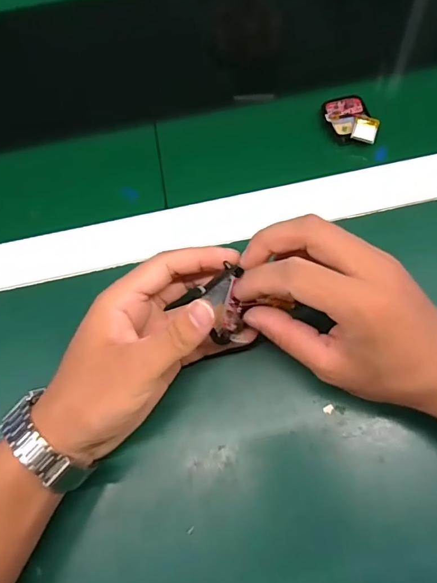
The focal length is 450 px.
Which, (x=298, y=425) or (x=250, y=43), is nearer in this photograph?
(x=298, y=425)

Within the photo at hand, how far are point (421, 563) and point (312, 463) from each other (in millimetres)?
79

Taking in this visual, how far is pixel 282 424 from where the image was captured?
0.30m

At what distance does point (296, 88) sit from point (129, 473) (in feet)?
3.17

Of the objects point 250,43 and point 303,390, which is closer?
point 303,390

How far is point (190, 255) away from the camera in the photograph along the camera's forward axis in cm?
26.8

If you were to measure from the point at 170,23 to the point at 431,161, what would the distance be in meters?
0.90

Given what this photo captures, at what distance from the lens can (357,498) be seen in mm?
291

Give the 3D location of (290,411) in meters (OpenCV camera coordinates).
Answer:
(0.048, 0.077, 0.303)

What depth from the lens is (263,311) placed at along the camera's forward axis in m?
0.27

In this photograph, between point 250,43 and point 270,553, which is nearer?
point 270,553

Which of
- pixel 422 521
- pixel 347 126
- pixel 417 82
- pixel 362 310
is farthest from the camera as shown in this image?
pixel 417 82

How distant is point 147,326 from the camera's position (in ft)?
0.92

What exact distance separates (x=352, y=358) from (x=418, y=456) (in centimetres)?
9.5

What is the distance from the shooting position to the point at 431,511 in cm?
28.0

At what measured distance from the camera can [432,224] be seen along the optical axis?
339mm

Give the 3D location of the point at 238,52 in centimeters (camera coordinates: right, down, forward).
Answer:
(4.8, -55.8, 99.0)

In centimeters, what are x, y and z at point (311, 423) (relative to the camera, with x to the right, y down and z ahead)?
(6.1, 8.4, 30.0)

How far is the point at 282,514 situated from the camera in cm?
29.5

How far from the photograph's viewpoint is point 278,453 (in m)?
0.30

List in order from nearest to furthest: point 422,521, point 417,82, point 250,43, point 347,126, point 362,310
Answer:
point 362,310 < point 422,521 < point 347,126 < point 417,82 < point 250,43

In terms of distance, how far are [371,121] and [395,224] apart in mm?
91

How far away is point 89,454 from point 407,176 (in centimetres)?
35.2
